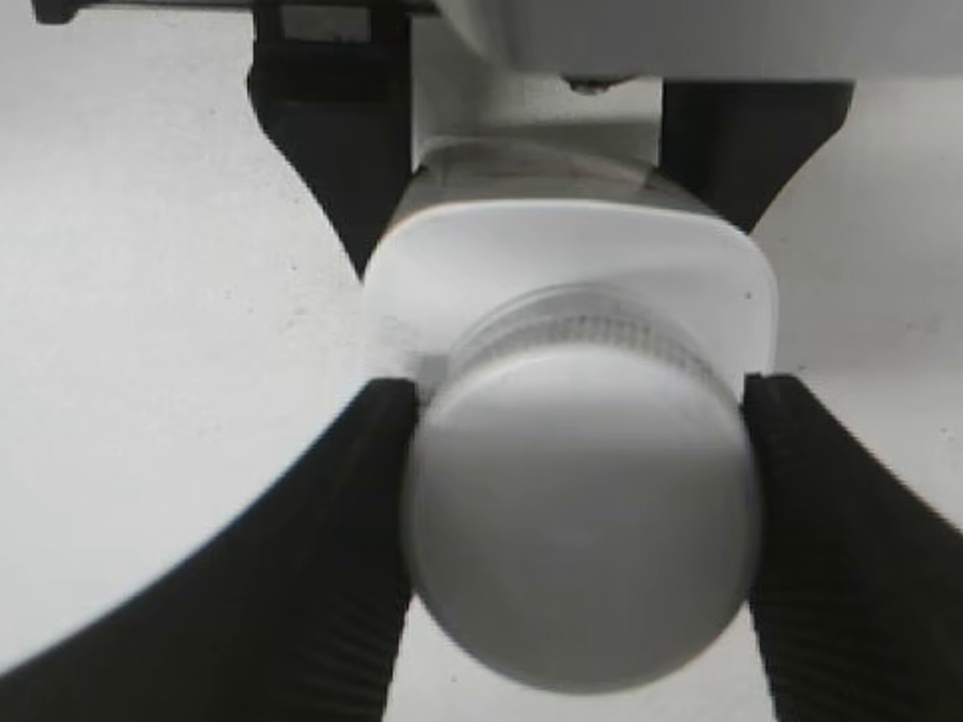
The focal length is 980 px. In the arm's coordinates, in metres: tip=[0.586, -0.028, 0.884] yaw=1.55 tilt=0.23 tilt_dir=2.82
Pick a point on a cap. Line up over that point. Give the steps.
Cap: at (585, 541)
Where the gripper would land: (584, 453)
Error right in the image ~ -0.002 m
Error up in the image ~ 0.001 m
Image right, in the arm's axes = (cos(yaw), sin(yaw)) = (cos(1.55), sin(1.55)) = (0.021, 1.000)
Image up, in the arm's axes = (-sin(yaw), cos(yaw)) = (-1.000, 0.021)
Move = error right * image right + error up * image up = -0.002 * (0.021, 1.000) + 0.001 * (-1.000, 0.021) = (-0.001, -0.002) m
Target = tip + move = (0.586, -0.028) + (-0.001, -0.002) = (0.585, -0.030) m
Length of the move = sqrt((-0.001)**2 + (-0.002)**2) = 0.002 m
Lined up before moving (within 0.02 m)? 0.002 < 0.02, so yes
